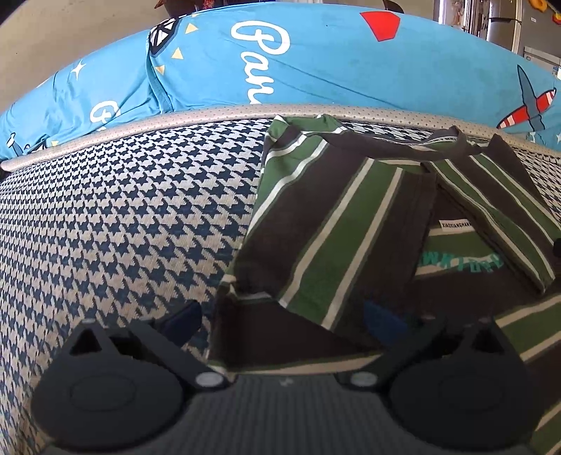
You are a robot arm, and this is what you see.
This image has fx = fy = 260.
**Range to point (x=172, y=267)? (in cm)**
18.0 centimeters

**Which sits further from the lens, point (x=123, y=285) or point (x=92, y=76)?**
point (x=92, y=76)

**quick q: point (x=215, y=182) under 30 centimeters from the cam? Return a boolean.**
true

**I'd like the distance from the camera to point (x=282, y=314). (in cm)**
14.5 centimeters

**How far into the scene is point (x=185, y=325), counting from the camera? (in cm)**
11.2 centimeters

